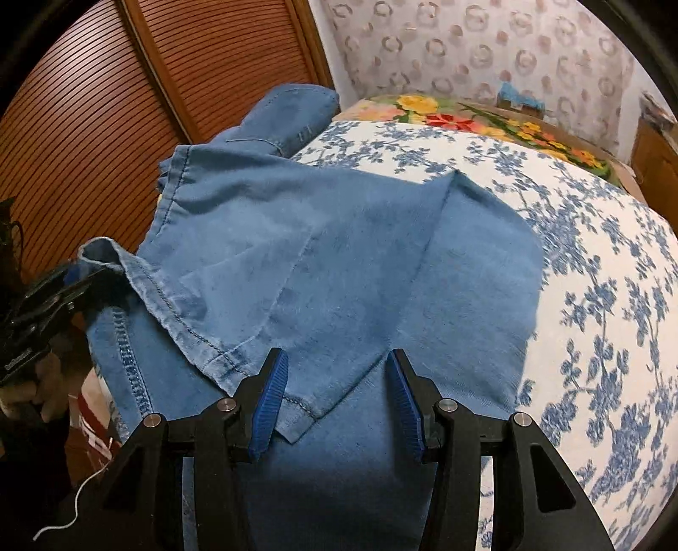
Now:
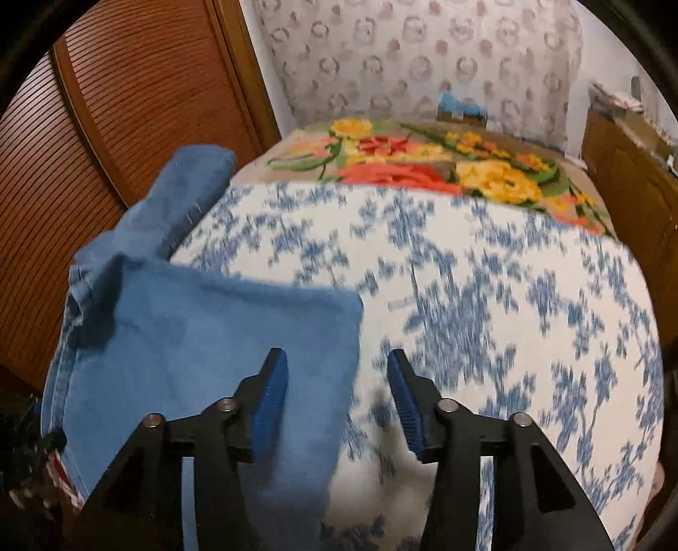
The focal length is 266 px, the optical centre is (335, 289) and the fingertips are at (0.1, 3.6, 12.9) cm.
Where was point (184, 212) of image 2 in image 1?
[296, 131]
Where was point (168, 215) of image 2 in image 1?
[276, 132]
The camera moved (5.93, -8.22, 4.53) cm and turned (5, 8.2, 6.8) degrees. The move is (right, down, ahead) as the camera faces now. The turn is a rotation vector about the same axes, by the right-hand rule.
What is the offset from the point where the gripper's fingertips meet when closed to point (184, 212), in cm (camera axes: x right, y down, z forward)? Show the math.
Match in image 1: (296, 131)
Lens distortion: too large to triangulate
Depth ≈ 26.7 cm
Right of the camera ≈ -17.8 cm
Down from the camera ≈ -9.0 cm
Offset = (right, down, depth) - fingertips = (-17.8, -9.0, 26.7) - (0.1, 3.6, 12.9) = (-17.9, -12.6, 13.8) cm
If I closed now, would that point be between the fingertips? no
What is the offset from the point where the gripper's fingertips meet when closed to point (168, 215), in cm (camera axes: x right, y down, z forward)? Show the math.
Match in image 1: (276, 132)
Lens distortion: too large to triangulate
Depth ≈ 25.5 cm
Right of the camera ≈ -19.5 cm
Down from the camera ≈ -8.6 cm
Offset = (right, down, depth) - fingertips = (-19.5, -8.6, 25.5) - (0.1, 3.6, 12.9) = (-19.6, -12.2, 12.6) cm
If I closed now, would that point be between the fingertips? no
